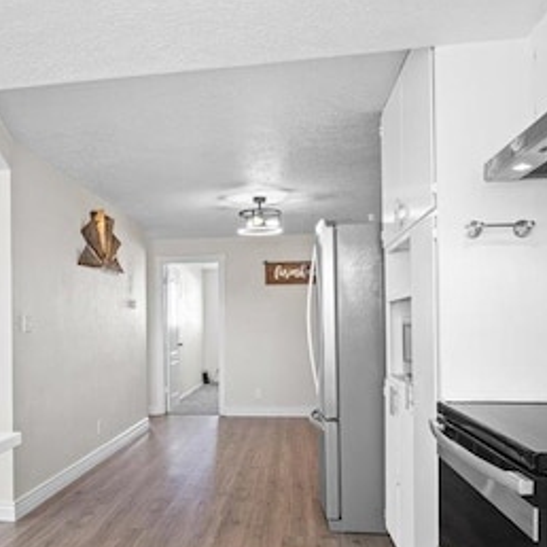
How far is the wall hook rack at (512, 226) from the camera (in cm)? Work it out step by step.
Edges: (464, 229), (534, 228)
Physical size ≈ 23.9 cm
Apparent size = sqrt((534 - 464)^2 + (229 - 228)^2) = 70 px
Focal length ≈ 620 px
Distance = focal length * physical size / apparent size = 620 * 23.9 / 70 = 211.7 cm
